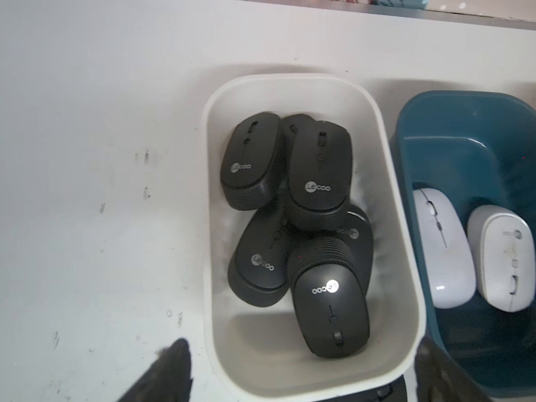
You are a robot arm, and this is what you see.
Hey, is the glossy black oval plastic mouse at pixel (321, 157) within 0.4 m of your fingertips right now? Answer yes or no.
yes
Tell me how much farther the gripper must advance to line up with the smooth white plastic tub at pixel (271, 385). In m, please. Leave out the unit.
0.056
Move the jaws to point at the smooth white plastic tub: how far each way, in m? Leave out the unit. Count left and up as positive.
[0.021, -0.115]
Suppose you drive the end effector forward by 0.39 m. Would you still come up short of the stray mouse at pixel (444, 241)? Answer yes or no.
no
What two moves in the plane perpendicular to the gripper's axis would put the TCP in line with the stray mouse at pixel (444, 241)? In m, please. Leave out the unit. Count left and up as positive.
[-0.138, -0.075]
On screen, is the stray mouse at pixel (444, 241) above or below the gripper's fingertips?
above
